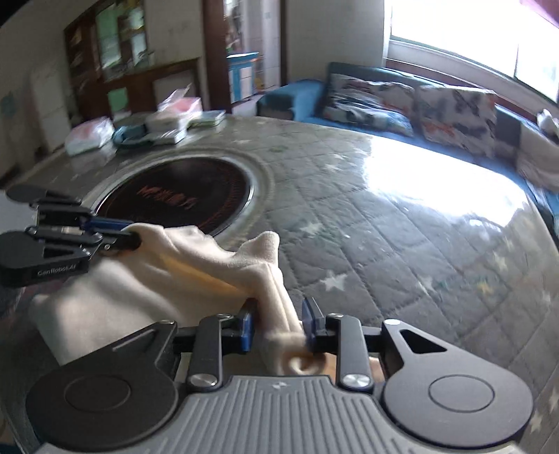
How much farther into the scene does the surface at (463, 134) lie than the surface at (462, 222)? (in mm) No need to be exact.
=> 1023 millimetres
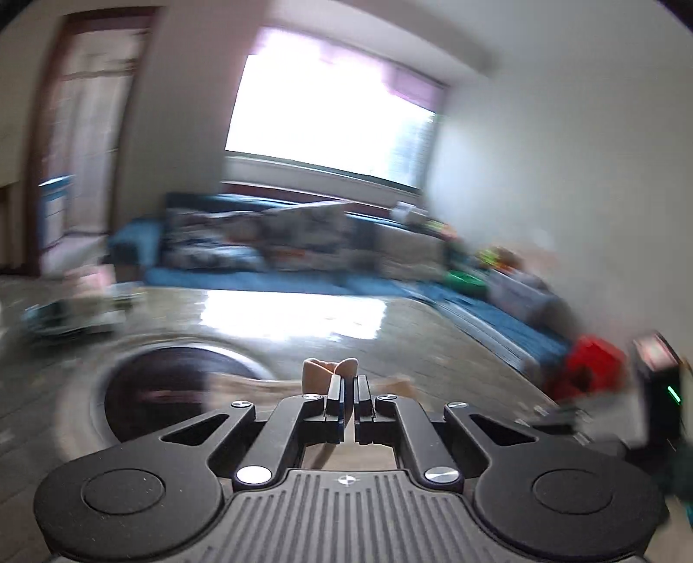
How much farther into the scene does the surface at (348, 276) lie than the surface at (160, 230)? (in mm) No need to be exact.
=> 487 millimetres
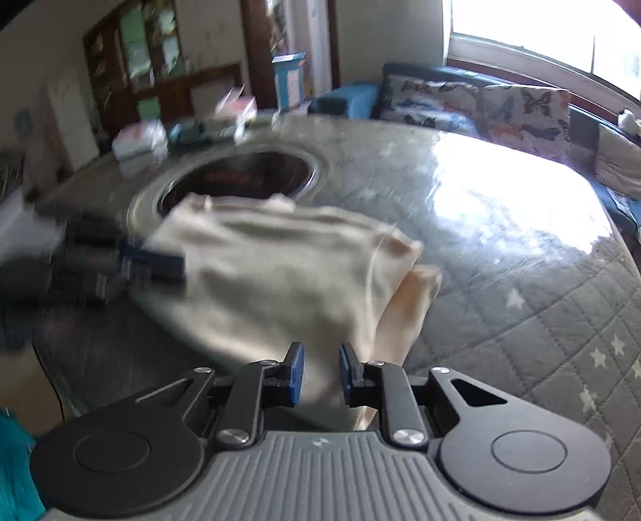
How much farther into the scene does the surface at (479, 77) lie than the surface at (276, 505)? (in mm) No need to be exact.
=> 1354 millimetres
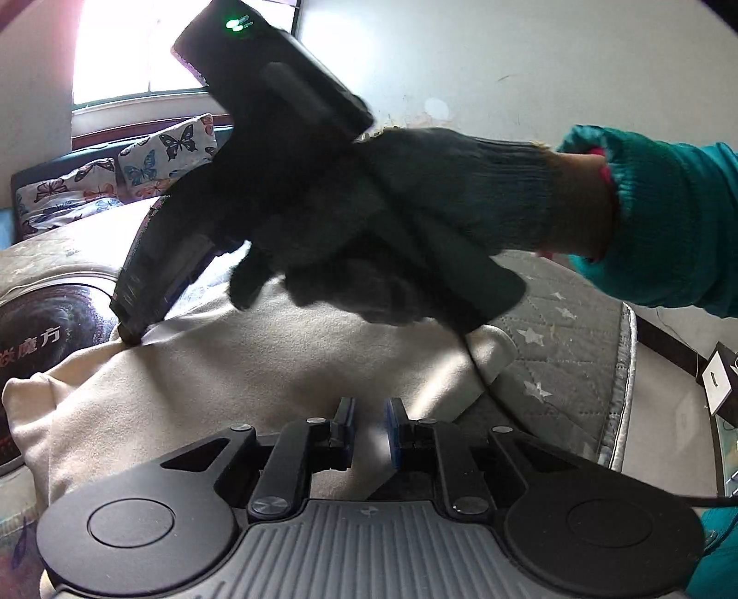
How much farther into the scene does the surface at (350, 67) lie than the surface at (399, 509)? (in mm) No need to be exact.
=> 2143 millimetres
